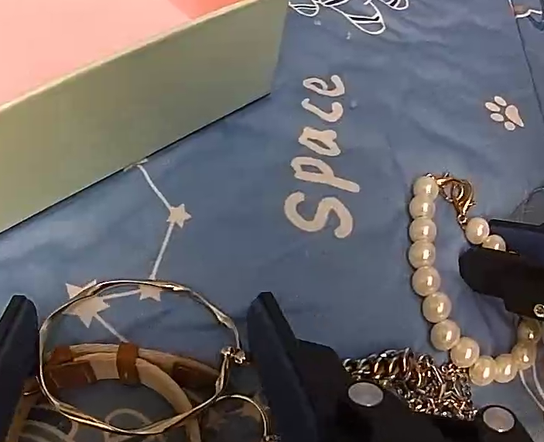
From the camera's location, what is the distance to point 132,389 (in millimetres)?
120

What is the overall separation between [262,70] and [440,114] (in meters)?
0.084

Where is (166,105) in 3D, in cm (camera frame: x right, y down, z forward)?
(-3.2, -3.6, 14.2)

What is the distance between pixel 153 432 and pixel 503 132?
18.7 centimetres

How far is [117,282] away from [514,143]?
18.0 cm

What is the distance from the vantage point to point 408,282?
0.498 ft

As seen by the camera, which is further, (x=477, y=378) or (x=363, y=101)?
(x=363, y=101)

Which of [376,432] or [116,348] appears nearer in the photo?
[376,432]

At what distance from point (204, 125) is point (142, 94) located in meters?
0.038

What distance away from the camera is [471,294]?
15.5 centimetres

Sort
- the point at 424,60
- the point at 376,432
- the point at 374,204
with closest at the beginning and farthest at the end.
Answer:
the point at 376,432, the point at 374,204, the point at 424,60

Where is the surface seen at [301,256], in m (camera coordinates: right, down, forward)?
(0.009, 0.011, 0.149)

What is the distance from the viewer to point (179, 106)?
5.77 inches

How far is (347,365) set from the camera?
0.442ft

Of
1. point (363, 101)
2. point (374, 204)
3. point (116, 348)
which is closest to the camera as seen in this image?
point (116, 348)

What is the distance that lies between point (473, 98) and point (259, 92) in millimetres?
106

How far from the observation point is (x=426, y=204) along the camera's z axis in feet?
0.541

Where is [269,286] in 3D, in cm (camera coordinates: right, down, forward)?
(0.0, 2.0, 14.2)

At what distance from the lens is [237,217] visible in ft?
0.497

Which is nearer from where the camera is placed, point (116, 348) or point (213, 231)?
point (116, 348)

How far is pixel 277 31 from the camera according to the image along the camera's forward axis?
15.2 centimetres

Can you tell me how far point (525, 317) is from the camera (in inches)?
6.00

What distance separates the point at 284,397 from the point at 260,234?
0.210 feet
